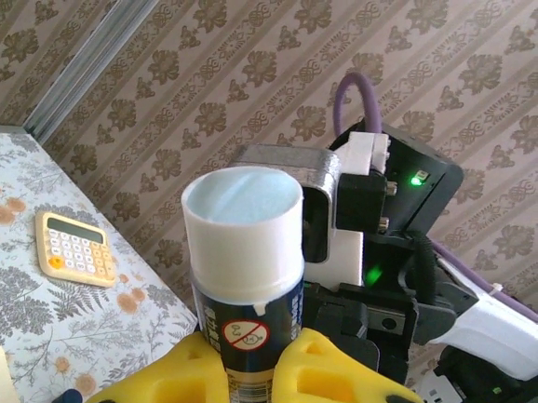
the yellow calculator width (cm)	12
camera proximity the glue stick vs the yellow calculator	glue stick
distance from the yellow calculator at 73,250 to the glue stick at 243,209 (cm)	58
